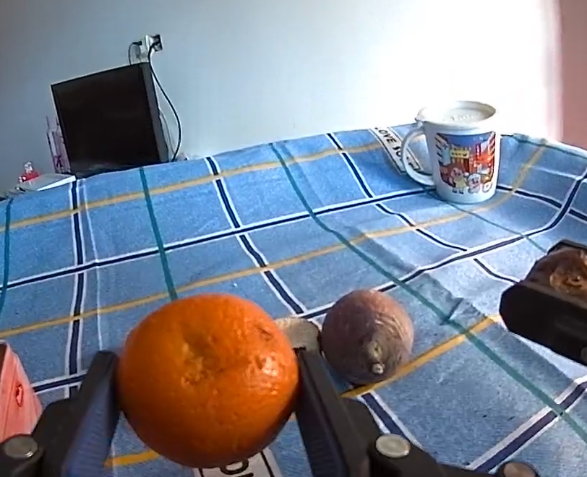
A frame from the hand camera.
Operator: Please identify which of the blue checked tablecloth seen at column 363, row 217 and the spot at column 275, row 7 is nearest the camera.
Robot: blue checked tablecloth seen at column 363, row 217
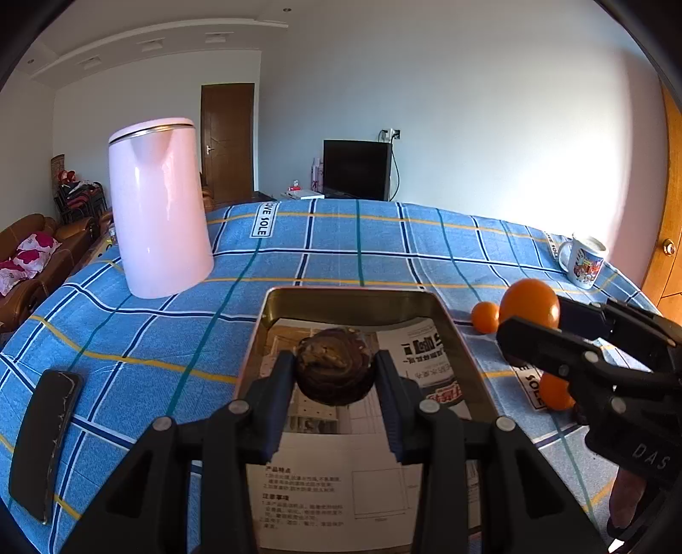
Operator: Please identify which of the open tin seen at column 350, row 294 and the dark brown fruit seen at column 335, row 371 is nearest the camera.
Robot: dark brown fruit
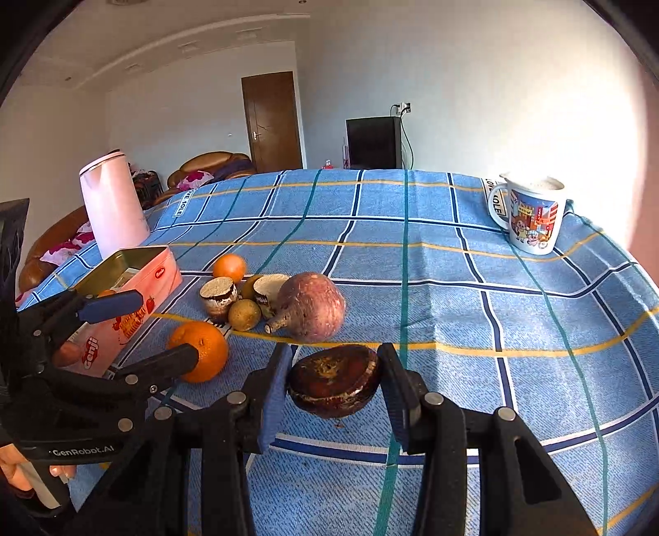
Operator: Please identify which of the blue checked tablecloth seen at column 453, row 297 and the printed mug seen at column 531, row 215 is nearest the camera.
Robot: blue checked tablecloth
